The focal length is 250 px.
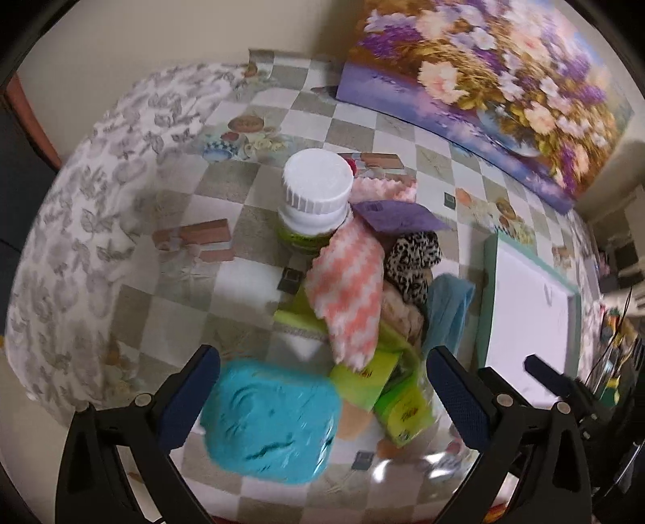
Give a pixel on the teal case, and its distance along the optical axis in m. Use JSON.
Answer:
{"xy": [270, 423], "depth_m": 0.126}

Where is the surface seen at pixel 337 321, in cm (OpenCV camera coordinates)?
(1.1, 3.0, 16.5)

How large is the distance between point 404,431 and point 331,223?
202 millimetres

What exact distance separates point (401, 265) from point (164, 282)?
9.46 inches

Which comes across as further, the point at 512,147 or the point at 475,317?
the point at 512,147

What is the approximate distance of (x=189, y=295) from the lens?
0.224m

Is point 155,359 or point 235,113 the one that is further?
point 235,113

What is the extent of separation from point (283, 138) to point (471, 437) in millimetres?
352

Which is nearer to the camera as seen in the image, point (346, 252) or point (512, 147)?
point (346, 252)

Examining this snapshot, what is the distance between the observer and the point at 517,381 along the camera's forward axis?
9.59 inches

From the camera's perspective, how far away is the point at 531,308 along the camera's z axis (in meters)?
0.278

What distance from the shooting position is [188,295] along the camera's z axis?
0.223 metres

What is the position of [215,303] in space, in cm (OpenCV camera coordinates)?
(-10.4, 2.6, 22.6)

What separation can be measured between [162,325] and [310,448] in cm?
18.4

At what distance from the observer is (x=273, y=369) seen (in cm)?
14.3

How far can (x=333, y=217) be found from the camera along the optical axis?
0.601 ft

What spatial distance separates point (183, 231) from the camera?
240mm

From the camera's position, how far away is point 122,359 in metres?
0.191
